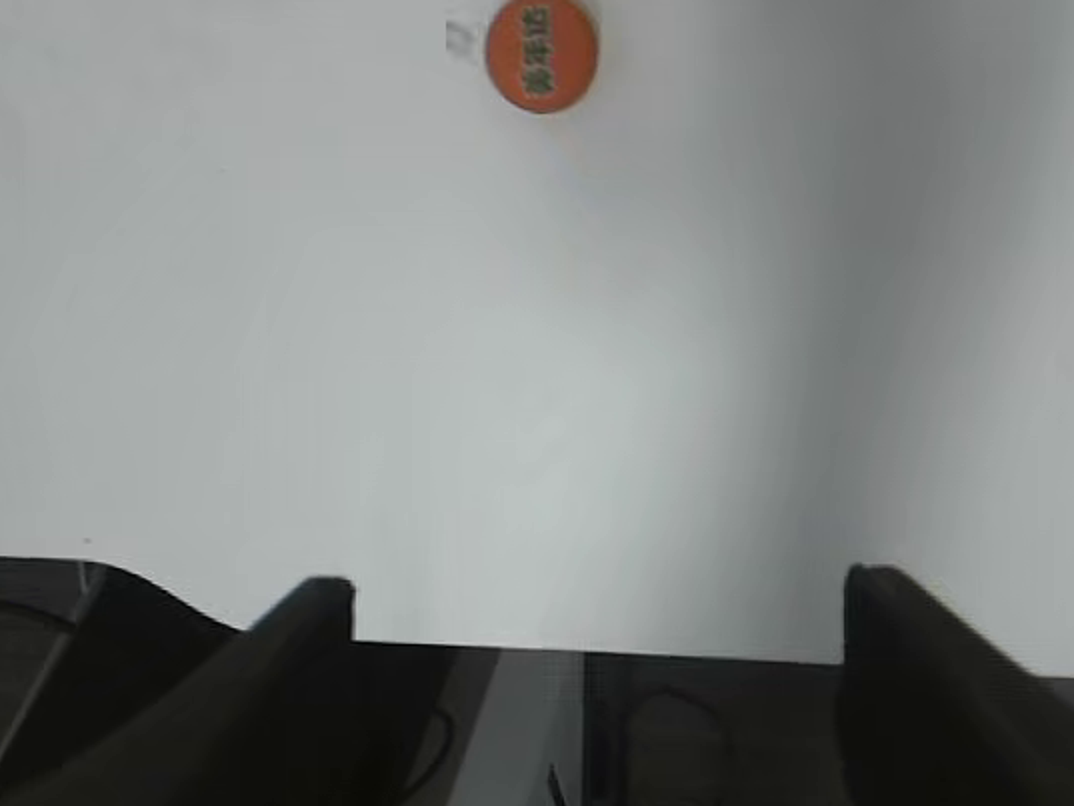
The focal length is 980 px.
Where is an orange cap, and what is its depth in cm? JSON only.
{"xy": [541, 41], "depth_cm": 25.0}
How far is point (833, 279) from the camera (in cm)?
27.6
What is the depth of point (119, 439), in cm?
30.6
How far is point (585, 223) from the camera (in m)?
0.276
